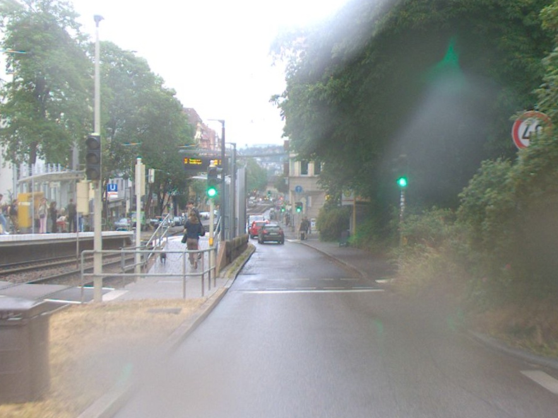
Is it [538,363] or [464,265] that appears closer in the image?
[538,363]

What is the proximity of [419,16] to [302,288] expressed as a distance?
7.74m

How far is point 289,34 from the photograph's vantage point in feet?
111

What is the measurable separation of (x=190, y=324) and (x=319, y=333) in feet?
6.65

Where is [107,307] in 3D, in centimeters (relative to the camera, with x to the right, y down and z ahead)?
(-315, 174, 1907)

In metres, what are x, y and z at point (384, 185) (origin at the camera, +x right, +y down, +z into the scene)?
(4.75, -1.03, 45.64)

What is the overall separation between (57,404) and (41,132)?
207 ft

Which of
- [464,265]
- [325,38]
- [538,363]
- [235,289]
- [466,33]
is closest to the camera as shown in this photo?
[538,363]

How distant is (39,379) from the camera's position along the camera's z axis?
28.0 feet

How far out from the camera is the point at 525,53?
28.6m

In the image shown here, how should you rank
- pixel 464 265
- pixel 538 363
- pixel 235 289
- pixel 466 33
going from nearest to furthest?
pixel 538 363 < pixel 464 265 < pixel 235 289 < pixel 466 33

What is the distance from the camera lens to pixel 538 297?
12.2 meters

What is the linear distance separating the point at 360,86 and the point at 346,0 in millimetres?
2898

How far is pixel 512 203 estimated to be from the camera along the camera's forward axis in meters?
11.4

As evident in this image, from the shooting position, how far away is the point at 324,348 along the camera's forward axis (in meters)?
12.8

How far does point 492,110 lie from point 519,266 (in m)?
17.7

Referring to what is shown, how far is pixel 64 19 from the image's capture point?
71926mm

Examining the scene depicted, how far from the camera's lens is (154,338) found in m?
13.6

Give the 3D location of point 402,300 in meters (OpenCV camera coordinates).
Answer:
(2.48, 1.75, 20.31)

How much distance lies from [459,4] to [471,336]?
1497cm

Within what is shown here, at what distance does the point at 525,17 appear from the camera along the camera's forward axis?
30.3 m

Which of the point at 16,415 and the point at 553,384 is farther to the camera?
the point at 553,384

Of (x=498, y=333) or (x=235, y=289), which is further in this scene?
(x=235, y=289)
